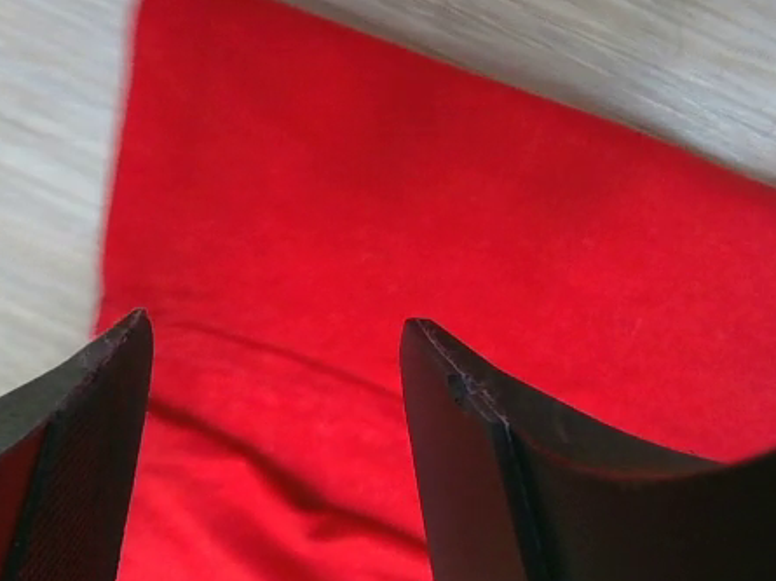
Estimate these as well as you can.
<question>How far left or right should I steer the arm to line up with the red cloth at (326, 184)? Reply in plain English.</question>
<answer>With respect to the gripper tips, the lateral displacement of the red cloth at (326, 184) is 1.2 cm right.</answer>
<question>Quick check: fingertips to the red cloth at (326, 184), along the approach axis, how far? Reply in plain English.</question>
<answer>Along where the gripper points, the separation between its tips and the red cloth at (326, 184) is 5.4 cm.</answer>
